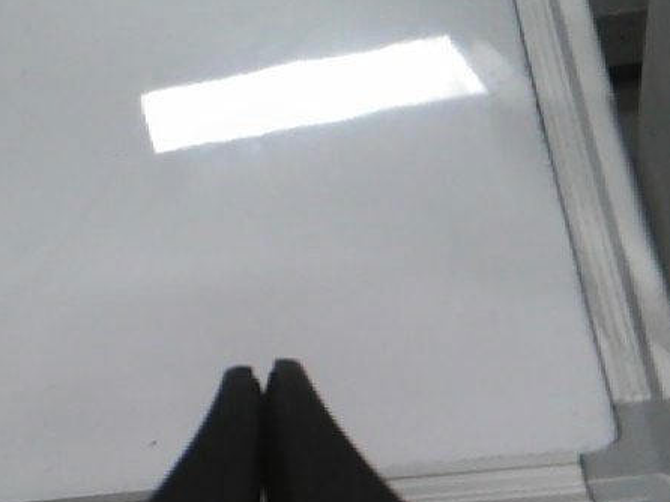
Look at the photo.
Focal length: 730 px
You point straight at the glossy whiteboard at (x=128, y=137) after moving 42mm to the left and 14mm up.
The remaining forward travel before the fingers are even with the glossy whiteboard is 126mm.
